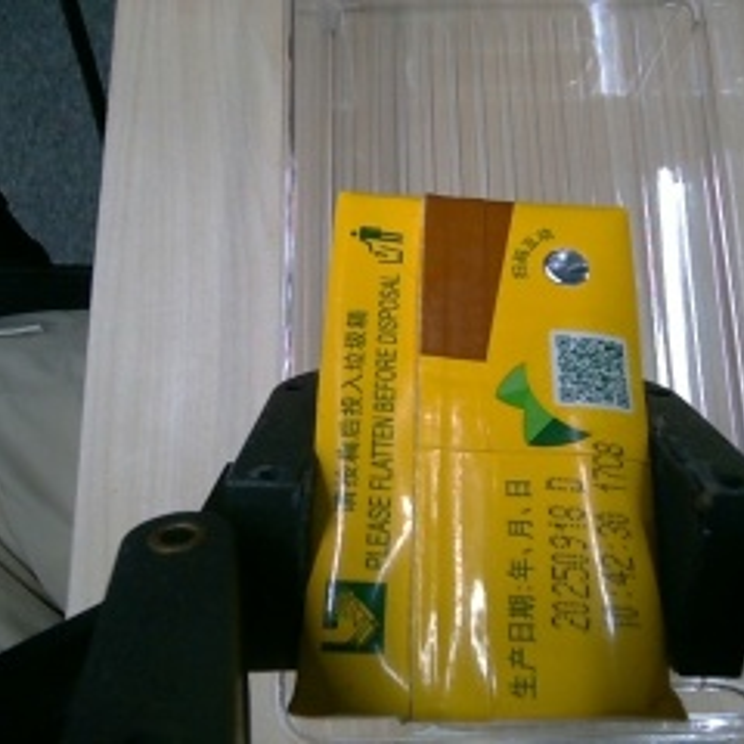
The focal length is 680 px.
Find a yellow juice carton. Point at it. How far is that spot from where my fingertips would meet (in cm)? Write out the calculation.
Where the fingertips would meet: at (454, 423), depth: about 11.2 cm
Yellow juice carton: at (482, 621), depth: about 7.5 cm
Ahead = object depth - fingertip depth = 7.5 - 11.2 = -3.7 cm
Right of the fingertips: about 0.0 cm
Down from the fingertips: about 1.9 cm
Straight-line distance = sqrt(ahead^2 + right^2 + down^2) = sqrt((-3.7)^2 + 0.0^2 + 1.9^2) = 4.2 cm
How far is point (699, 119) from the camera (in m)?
0.26
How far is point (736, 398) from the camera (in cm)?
24.1
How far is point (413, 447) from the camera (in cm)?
8.1
